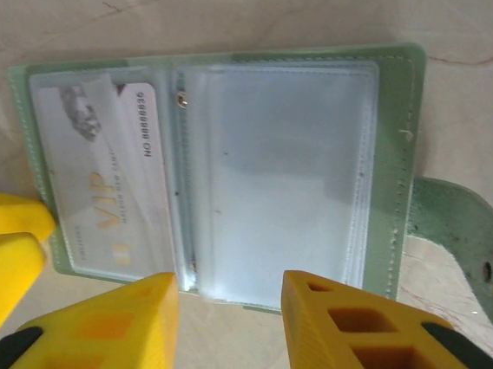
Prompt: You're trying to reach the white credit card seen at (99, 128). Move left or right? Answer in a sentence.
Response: To bring the tool in line with the white credit card seen at (99, 128), nudge it left.

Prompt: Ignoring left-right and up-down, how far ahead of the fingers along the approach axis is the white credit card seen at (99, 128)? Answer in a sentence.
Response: The forward offset of the white credit card seen at (99, 128) from the gripper's fingertips along the gripper's axis is 0.057 m.

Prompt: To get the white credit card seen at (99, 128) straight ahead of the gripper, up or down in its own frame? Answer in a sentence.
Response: In gripper coordinates, pointing straight at the white credit card seen at (99, 128) requires the gripper to move up.

